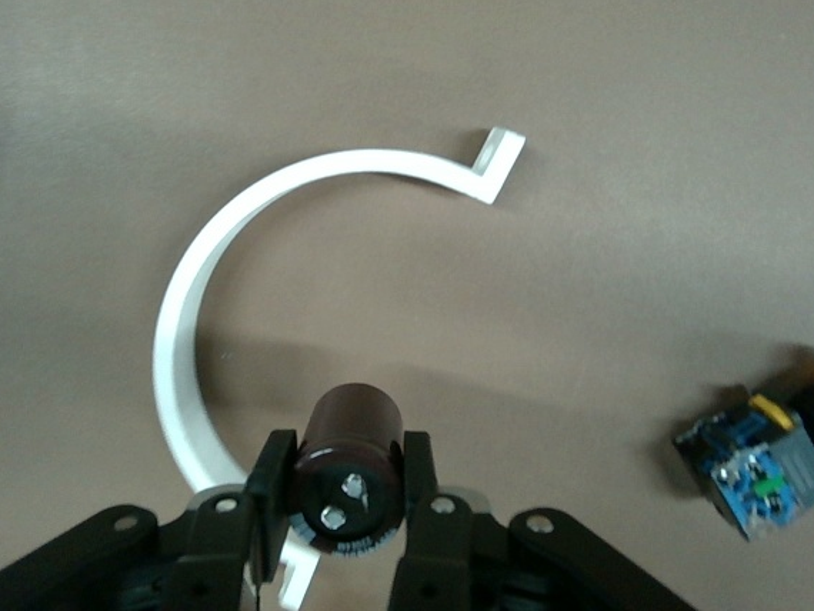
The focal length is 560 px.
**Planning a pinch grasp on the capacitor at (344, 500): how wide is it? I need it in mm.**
around 27 millimeters

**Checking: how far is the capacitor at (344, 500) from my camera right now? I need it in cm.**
around 14.0 centimeters

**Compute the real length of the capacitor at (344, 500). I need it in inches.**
around 1.9 inches

